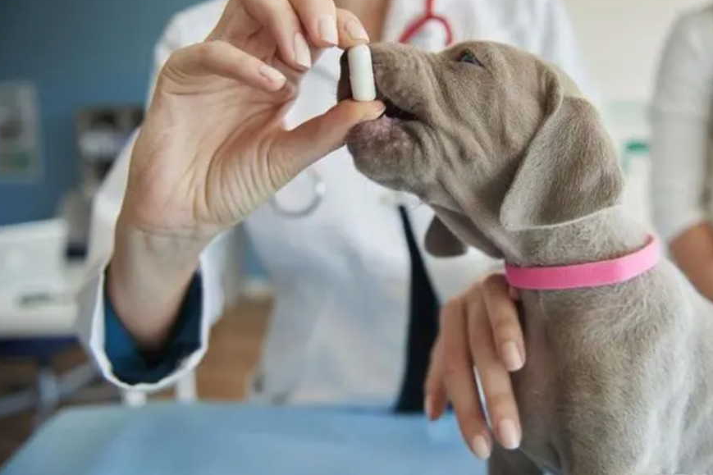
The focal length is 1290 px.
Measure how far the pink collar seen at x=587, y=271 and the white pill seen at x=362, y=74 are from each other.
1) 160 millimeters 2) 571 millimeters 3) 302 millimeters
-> 1)
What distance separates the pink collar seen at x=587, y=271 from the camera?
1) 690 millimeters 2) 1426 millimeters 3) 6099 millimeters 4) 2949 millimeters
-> 1)
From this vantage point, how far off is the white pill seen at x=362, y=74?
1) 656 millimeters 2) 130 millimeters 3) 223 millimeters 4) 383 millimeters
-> 1)
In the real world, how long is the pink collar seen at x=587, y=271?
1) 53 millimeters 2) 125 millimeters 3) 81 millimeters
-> 3)
